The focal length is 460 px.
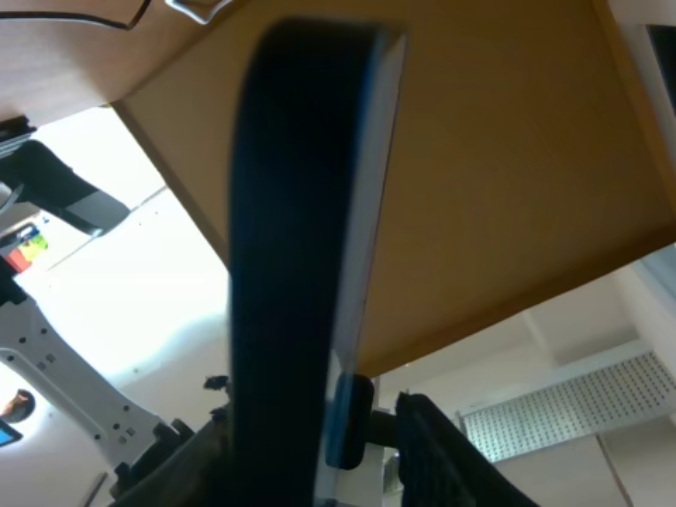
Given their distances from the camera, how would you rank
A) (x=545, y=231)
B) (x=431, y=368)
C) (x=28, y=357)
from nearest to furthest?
(x=28, y=357), (x=545, y=231), (x=431, y=368)

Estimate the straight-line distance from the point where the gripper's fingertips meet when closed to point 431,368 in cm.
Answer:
308.9

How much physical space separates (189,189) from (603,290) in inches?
106.13

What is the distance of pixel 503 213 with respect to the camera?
0.903 m

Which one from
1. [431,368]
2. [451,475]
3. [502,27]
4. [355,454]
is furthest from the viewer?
[431,368]

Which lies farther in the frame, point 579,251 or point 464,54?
point 579,251

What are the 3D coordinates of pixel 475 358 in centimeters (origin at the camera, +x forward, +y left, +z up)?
(300.5, -90.6, -69.3)

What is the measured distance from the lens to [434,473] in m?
0.075

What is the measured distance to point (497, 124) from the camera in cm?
83.2

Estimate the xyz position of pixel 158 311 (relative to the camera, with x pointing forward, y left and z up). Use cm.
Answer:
(301.0, 118.0, -38.5)

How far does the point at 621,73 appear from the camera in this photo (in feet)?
2.592

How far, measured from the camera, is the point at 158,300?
298.1 cm

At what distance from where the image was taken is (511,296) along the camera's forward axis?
0.984 m

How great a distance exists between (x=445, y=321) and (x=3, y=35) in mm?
892

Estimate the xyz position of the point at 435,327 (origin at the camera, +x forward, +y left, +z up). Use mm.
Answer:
(1024, -219, -166)

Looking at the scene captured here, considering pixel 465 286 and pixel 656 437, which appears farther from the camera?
pixel 656 437

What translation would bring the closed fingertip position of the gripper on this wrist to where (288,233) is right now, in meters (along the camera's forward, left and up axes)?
(-0.043, 0.006, 0.036)

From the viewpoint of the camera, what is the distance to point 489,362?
3.023 metres

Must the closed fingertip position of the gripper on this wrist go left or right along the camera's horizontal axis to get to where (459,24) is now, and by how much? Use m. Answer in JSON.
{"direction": "right", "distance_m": 0.207}

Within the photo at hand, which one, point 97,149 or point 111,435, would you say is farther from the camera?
point 97,149

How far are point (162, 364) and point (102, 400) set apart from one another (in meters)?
2.916

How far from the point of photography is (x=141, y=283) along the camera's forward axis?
2.943 metres

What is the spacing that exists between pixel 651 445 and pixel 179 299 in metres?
2.993

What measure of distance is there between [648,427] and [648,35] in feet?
9.049

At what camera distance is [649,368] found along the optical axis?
9.090 feet

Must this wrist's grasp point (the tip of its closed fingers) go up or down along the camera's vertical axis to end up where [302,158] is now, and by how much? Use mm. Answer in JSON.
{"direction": "up", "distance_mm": 44}

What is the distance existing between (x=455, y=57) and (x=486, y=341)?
2.466 meters
